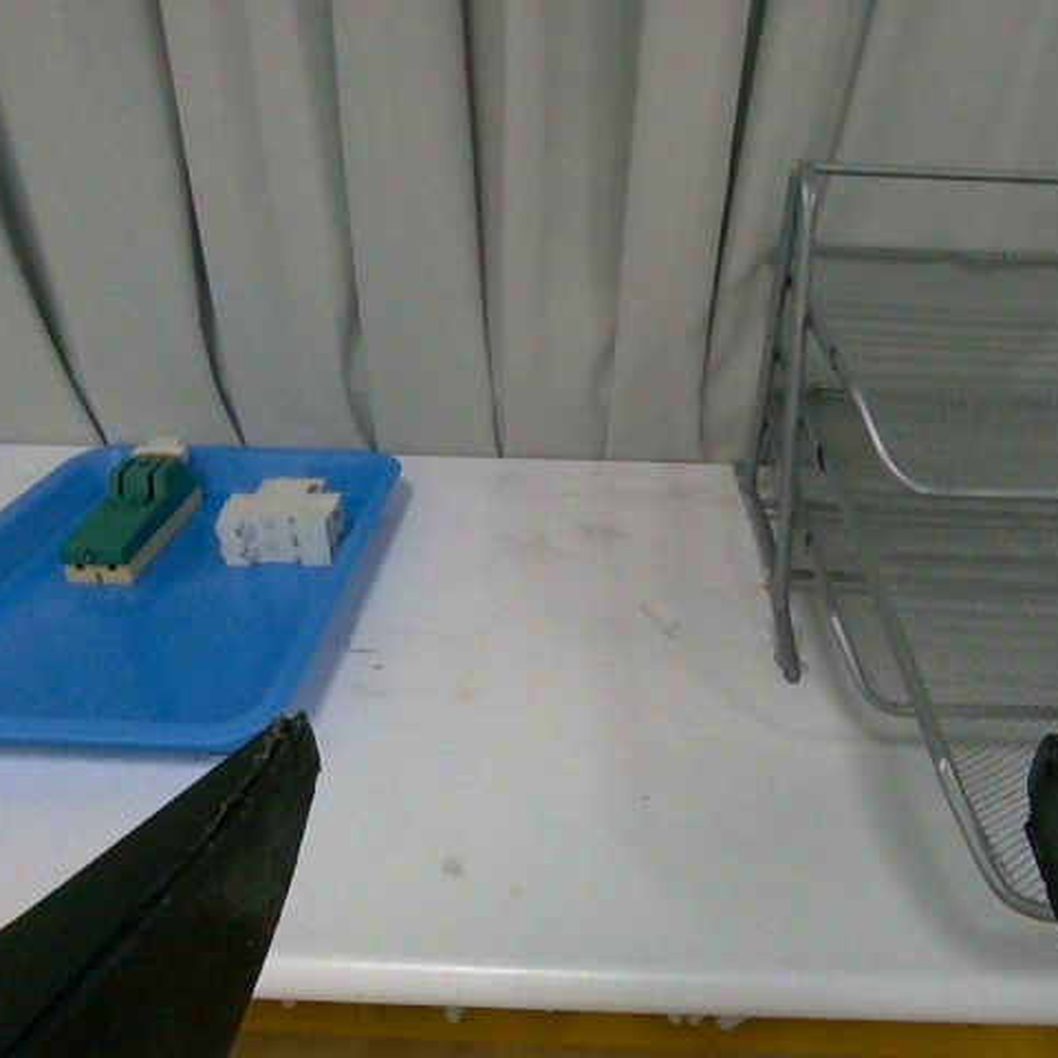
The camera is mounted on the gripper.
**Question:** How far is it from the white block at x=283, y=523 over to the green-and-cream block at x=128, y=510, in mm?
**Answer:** The distance is about 112 mm.

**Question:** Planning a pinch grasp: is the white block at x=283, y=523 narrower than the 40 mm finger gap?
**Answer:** No.

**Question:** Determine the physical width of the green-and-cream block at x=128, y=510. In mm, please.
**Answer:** Approximately 52 mm.

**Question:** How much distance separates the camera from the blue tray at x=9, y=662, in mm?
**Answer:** Close to 519 mm.

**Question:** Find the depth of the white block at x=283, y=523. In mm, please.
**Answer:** 574 mm.

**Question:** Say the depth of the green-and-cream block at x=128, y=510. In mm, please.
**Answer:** The depth is 590 mm.

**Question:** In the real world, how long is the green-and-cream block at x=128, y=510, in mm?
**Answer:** Around 112 mm, longest side.

